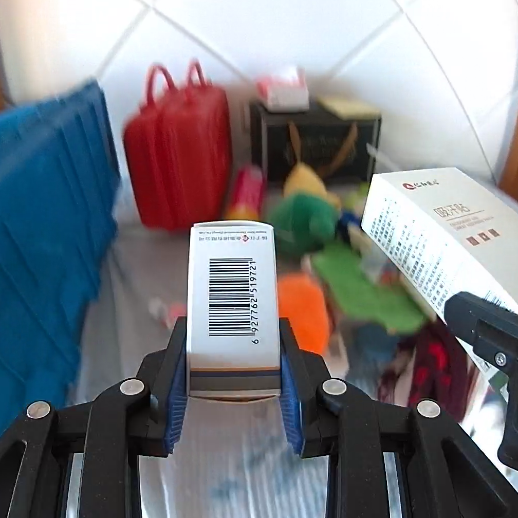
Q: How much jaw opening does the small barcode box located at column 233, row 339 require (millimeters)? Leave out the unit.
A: 28
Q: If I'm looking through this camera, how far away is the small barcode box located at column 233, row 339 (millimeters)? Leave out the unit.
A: 94
